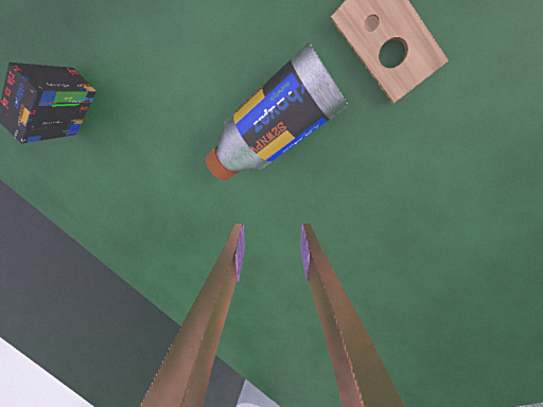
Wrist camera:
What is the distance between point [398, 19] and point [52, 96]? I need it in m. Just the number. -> 0.30
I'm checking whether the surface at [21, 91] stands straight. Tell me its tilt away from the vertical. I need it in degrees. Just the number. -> 90
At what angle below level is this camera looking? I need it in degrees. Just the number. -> 60
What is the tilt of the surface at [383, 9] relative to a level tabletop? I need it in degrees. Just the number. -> 0
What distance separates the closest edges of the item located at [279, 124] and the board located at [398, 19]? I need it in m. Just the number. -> 0.02
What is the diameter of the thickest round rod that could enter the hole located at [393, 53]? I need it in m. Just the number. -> 0.02
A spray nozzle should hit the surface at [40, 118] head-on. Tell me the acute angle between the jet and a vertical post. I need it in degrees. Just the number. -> 90
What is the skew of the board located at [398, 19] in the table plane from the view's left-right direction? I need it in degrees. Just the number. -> 47
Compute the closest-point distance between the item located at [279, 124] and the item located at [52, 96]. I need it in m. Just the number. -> 0.15
